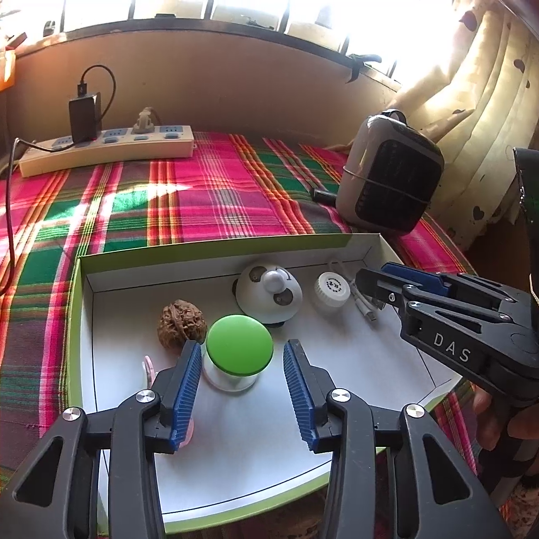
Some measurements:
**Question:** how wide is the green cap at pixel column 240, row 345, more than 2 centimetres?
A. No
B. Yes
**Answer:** B.

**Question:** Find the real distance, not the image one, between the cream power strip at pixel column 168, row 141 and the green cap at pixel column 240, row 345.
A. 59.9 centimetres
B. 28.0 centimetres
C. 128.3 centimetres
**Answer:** B.

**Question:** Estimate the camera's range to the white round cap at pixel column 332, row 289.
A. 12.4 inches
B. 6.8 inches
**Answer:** B.

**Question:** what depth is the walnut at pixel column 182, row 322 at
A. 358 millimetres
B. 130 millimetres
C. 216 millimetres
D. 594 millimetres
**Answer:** B.

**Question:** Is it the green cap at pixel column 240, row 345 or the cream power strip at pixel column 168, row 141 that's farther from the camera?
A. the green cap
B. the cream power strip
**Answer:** B.

